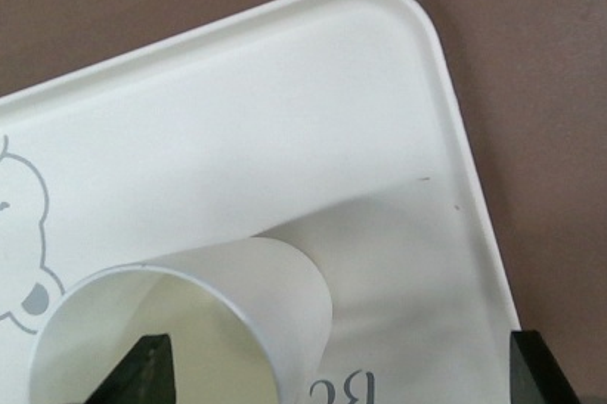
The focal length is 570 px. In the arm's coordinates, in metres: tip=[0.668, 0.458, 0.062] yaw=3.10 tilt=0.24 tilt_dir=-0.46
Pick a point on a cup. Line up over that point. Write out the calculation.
Cup: at (242, 307)
Where the gripper would land: (384, 283)
Error right in the picture ≈ -0.021 m
Error up in the picture ≈ 0.015 m, after correcting for the viewing angle (in raw pixels, the point is below the landing spot)
Picture right, in the arm's axes = (cos(yaw), sin(yaw)) = (cos(3.10), sin(3.10)) = (-0.999, 0.042)
Picture up, in the arm's axes = (-sin(yaw), cos(yaw)) = (-0.042, -0.999)
Move = error right × picture right + error up × picture up = -0.021 × (-0.999, 0.042) + 0.015 × (-0.042, -0.999) = (0.020, -0.016) m
Target = tip + move = (0.668, 0.458) + (0.020, -0.016) = (0.688, 0.442) m
Distance to move = √(0.020² + (-0.016)²) = 0.026 m
Lined up before moving (within 0.02 m)? 0.026 ≥ 0.02, so no
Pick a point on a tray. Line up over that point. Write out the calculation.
Tray: at (297, 120)
Where the gripper would land: (384, 283)
Error right in the picture ≈ -0.034 m
Error up in the picture ≈ 0.065 m
Picture right, in the arm's axes = (cos(yaw), sin(yaw)) = (cos(3.10), sin(3.10)) = (-0.999, 0.042)
Picture up, in the arm's axes = (-sin(yaw), cos(yaw)) = (-0.042, -0.999)
Move = error right × picture right + error up × picture up = -0.034 × (-0.999, 0.042) + 0.065 × (-0.042, -0.999) = (0.031, -0.066) m
Target = tip + move = (0.668, 0.458) + (0.031, -0.066) = (0.699, 0.392) m
Distance to move = √(0.031² + (-0.066)²) = 0.073 m
Lined up before moving (within 0.02 m)? 0.073 ≥ 0.02, so no
